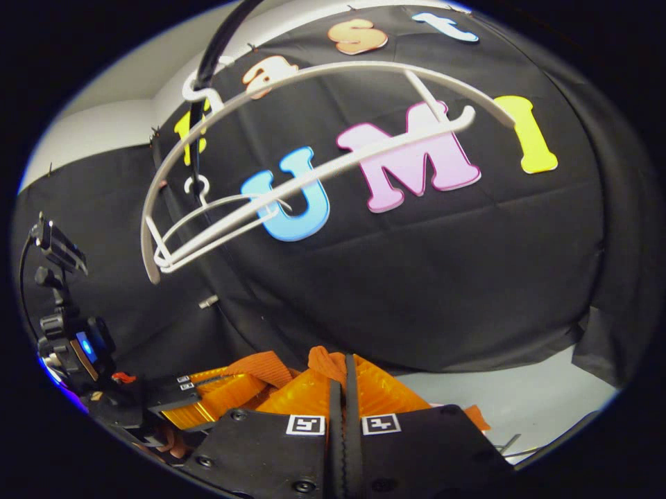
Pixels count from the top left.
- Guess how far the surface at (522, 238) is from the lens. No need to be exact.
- Depth: 487 millimeters.
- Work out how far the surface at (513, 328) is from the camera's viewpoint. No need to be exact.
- The depth is 615 millimeters.
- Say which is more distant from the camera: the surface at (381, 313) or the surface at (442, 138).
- I'd go with the surface at (381, 313).
